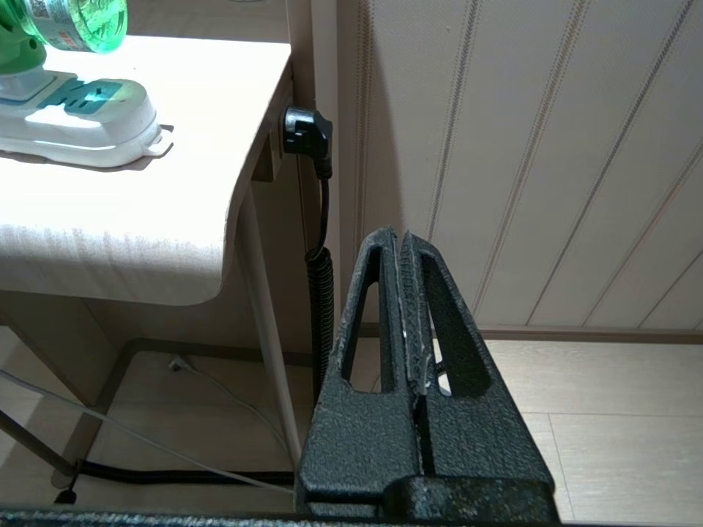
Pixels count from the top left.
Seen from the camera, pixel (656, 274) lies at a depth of 784 mm.
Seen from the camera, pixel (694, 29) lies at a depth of 504 mm.
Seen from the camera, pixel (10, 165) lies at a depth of 257 mm.
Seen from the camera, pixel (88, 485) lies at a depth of 809 mm.
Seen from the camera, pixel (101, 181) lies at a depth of 247 mm.
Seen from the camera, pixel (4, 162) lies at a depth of 259 mm.
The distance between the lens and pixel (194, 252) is 221 mm.
